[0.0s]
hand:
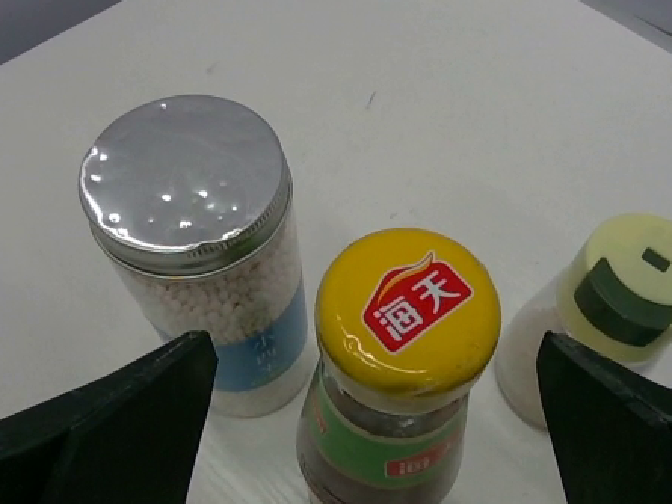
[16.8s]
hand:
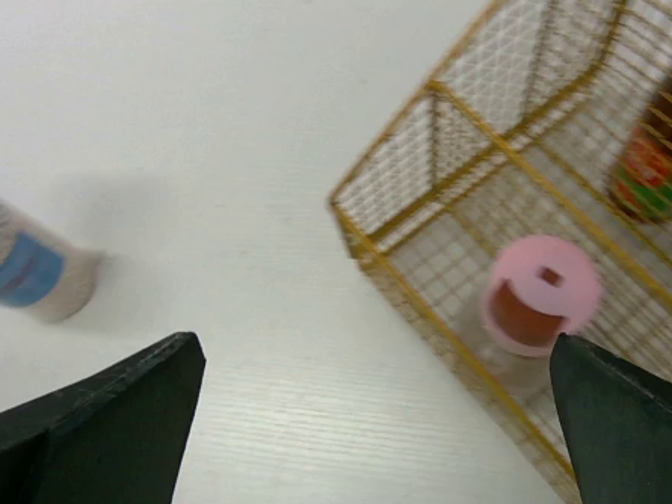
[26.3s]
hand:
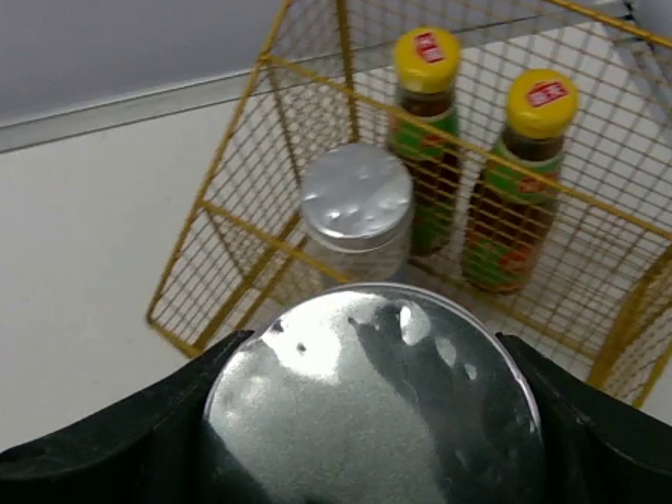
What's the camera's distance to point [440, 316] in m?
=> 0.102 m
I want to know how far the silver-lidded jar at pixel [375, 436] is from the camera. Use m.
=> 0.096 m
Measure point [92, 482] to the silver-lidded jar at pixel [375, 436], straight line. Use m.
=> 0.043 m
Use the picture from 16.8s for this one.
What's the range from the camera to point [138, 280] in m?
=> 0.439 m
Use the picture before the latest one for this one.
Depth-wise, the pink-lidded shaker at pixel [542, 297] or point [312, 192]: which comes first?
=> the pink-lidded shaker at pixel [542, 297]
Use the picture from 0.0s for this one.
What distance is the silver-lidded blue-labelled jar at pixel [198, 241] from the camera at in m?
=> 0.154 m
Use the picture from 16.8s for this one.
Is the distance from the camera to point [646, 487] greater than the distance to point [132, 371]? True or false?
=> false
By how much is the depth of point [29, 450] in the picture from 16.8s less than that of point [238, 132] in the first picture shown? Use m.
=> 0.090 m
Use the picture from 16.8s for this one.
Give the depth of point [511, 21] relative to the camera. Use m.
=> 0.472 m
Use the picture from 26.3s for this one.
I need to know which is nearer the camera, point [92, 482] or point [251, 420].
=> point [92, 482]
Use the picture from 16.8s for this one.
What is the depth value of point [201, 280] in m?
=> 0.431 m
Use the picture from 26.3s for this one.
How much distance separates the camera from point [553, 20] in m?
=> 0.578 m
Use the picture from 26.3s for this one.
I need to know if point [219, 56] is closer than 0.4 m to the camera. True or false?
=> false
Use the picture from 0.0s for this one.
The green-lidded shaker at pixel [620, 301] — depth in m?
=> 0.194 m
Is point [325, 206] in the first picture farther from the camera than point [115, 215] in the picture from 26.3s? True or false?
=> false
